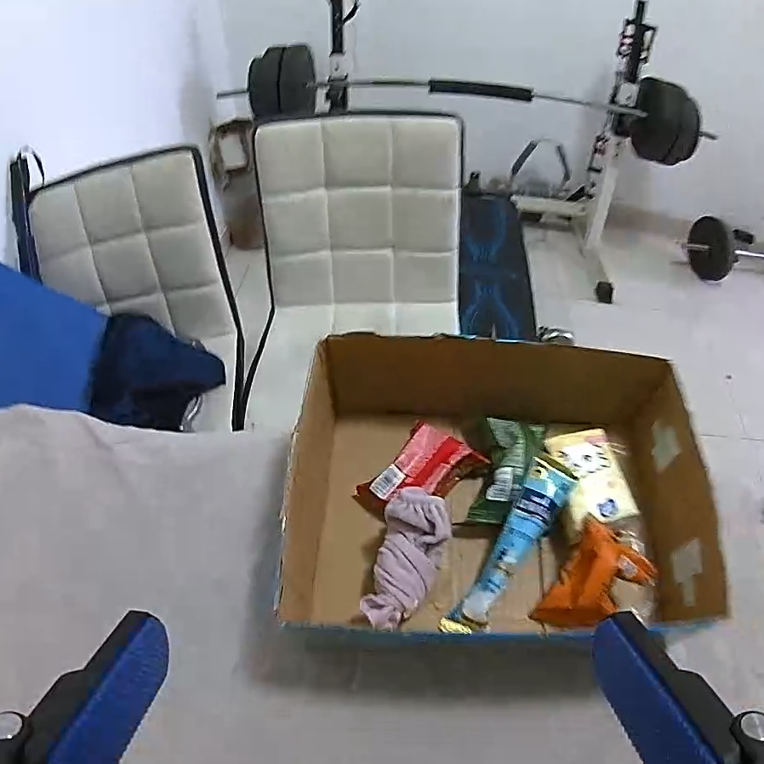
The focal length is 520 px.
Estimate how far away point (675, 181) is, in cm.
177.8
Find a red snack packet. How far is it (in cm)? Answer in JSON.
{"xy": [432, 461], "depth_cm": 47.1}
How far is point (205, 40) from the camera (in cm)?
133.9
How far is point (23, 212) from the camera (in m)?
0.75
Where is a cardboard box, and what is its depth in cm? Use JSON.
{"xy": [371, 388], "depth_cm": 50.9}
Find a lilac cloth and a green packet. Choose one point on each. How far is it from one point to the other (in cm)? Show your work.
Lilac cloth: pixel (408, 561), depth ≈ 40.6 cm
Green packet: pixel (512, 446), depth ≈ 46.5 cm
Offset in the image plane ≈ 13.5 cm
Depth offset = 46.5 - 40.6 = 5.9 cm
Distance = √(offset in the image plane² + depth offset²) = √(13.5² + 5.9²) = 14.7 cm
